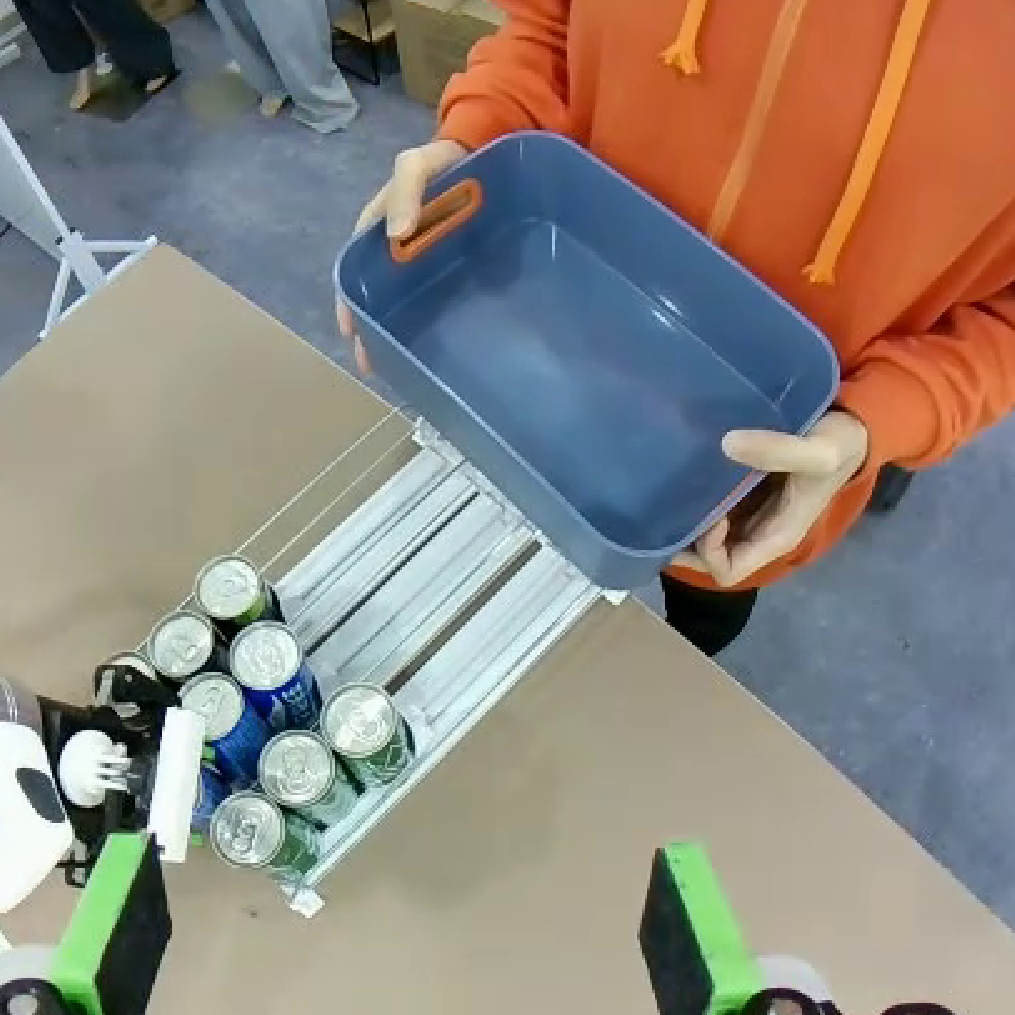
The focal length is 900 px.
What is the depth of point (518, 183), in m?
0.593
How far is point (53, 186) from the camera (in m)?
2.301
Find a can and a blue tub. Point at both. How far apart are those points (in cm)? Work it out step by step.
Can: at (273, 673), depth ~ 61.7 cm
Blue tub: at (573, 336), depth ~ 60.4 cm
Gap in the image plane ~ 31.6 cm
Depth gap = 61.7 - 60.4 = 1.3 cm
Straight-line distance = sqrt(gap in the image plane**2 + depth gap**2) = sqrt(31.6**2 + 1.3**2) = 31.6 cm
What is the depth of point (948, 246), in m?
0.417
